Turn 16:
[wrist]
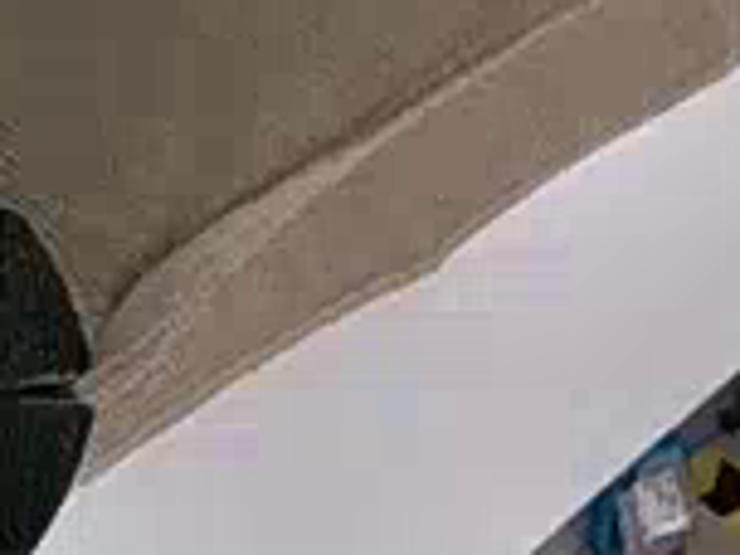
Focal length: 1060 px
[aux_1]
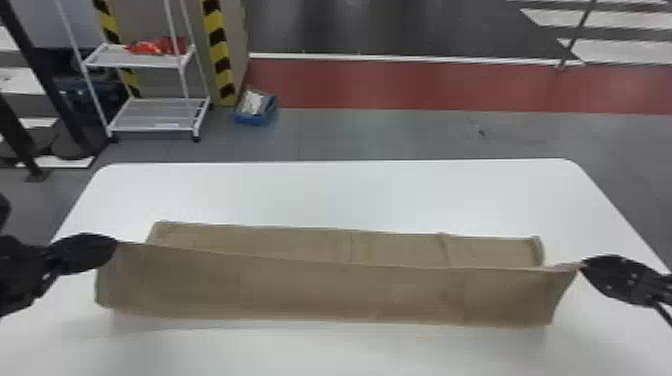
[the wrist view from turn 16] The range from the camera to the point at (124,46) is 29.1 cm.
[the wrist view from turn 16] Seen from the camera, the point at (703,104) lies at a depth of 49.8 cm.
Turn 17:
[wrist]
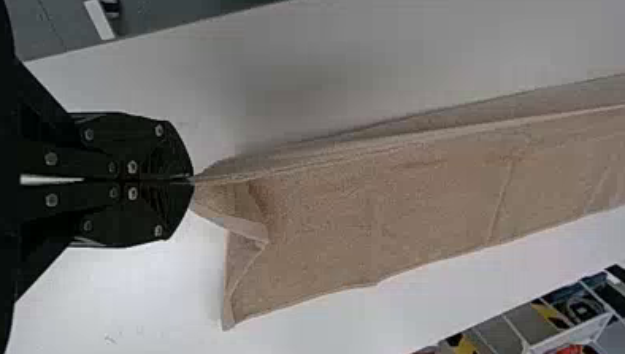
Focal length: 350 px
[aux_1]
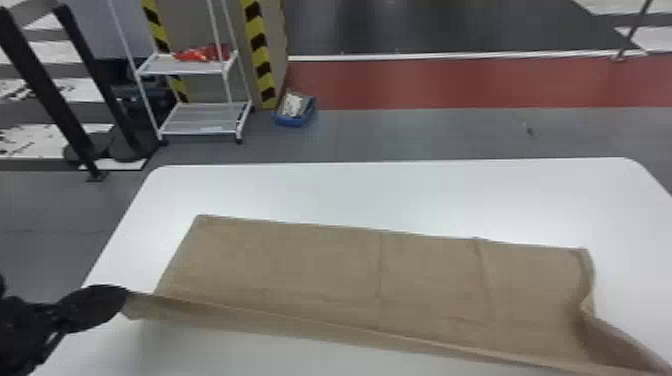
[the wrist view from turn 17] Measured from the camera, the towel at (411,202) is 40.2 cm away.
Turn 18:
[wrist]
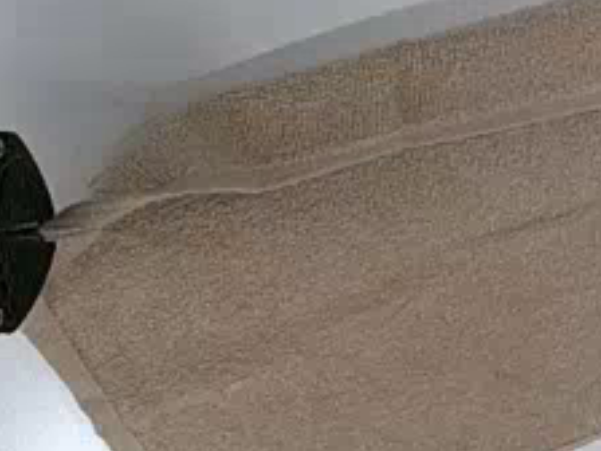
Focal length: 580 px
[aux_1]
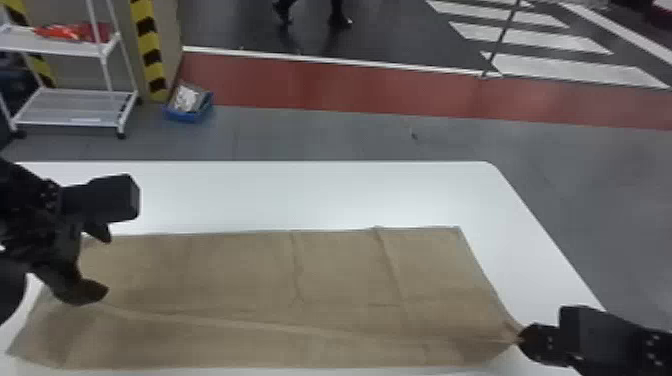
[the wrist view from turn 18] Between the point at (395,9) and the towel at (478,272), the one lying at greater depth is the towel at (478,272).
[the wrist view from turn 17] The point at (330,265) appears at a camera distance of 41.3 cm.
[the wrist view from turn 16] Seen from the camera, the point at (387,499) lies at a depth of 49.5 cm.
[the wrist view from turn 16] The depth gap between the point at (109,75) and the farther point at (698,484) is 213.4 cm.
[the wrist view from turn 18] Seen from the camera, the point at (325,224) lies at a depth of 26.9 cm.
